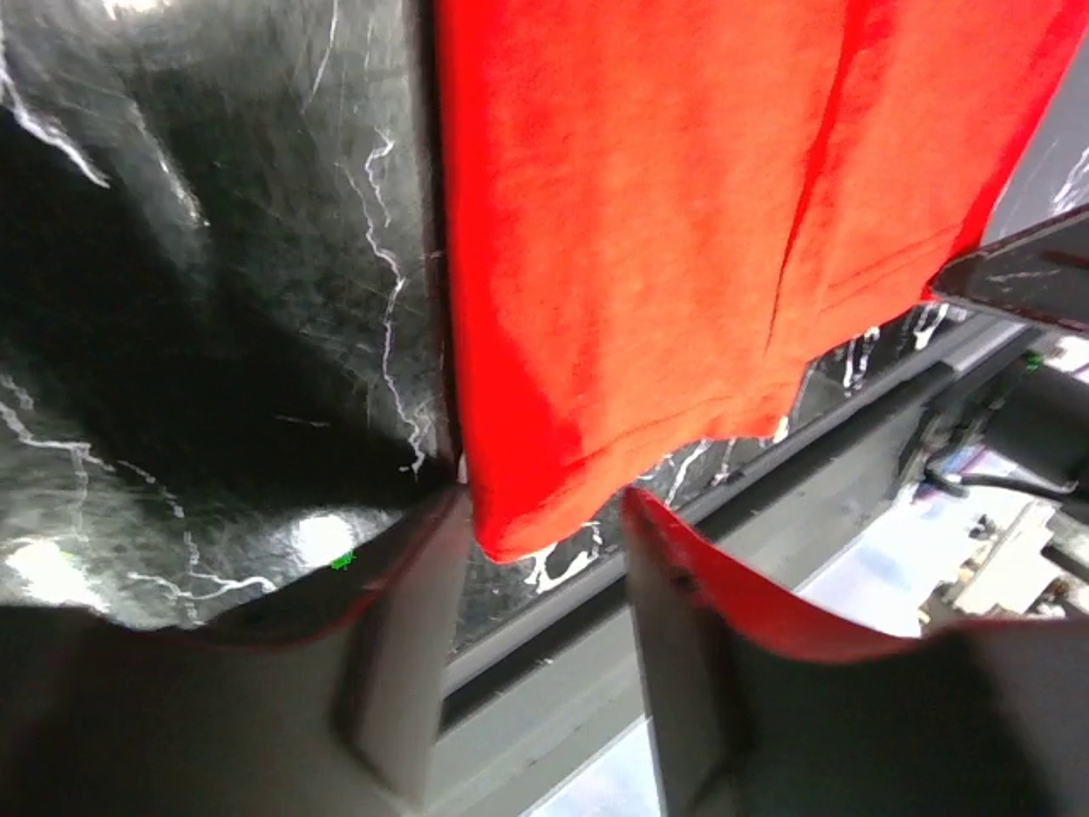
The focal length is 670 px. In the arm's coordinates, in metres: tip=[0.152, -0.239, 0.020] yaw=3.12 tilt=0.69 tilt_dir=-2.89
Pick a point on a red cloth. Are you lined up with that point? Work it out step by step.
Red cloth: pixel (701, 188)
Spot straight below the gripper: (526, 489)
Offset right in the image ≈ 0.048 m
Offset up in the image ≈ 0.058 m
Image right, in the arm's axes = (cos(yaw), sin(yaw)) = (cos(3.12), sin(3.12)) = (-1.000, 0.022)
Image up, in the arm's axes = (-sin(yaw), cos(yaw)) = (-0.022, -1.000)
Move = offset right * image right + offset up * image up = 0.048 * (-1.000, 0.022) + 0.058 * (-0.022, -1.000) = (-0.049, -0.057) m
Target = tip + move = (0.152, -0.239) + (-0.049, -0.057) = (0.103, -0.296) m
Distance to move = sqrt((-0.049)^2 + (-0.057)^2) = 0.075 m
Lined up (within 0.02 m)? 0.075 >= 0.02, so no
